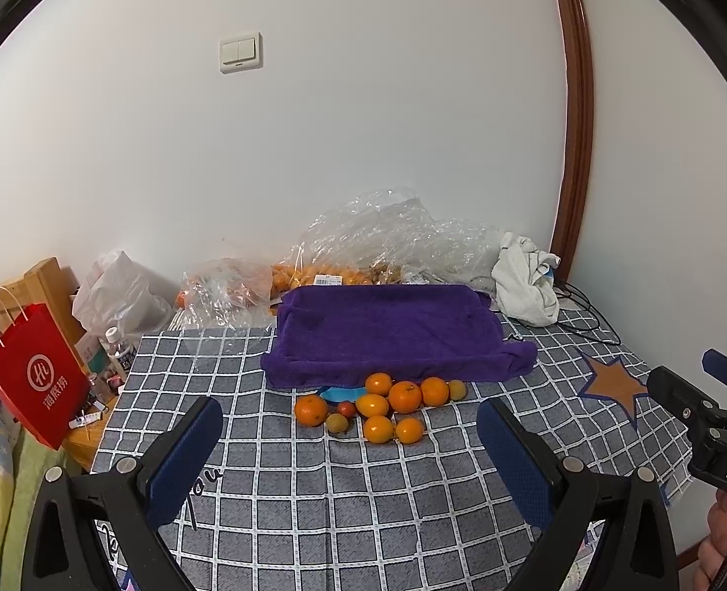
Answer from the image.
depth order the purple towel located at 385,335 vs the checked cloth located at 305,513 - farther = The purple towel.
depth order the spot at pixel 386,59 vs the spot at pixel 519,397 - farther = The spot at pixel 386,59.
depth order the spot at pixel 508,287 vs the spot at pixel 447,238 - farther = The spot at pixel 447,238.
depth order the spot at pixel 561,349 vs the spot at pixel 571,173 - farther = The spot at pixel 571,173.
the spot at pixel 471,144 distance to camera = 0.60 m.
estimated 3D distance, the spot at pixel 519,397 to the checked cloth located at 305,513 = 0.32 m.
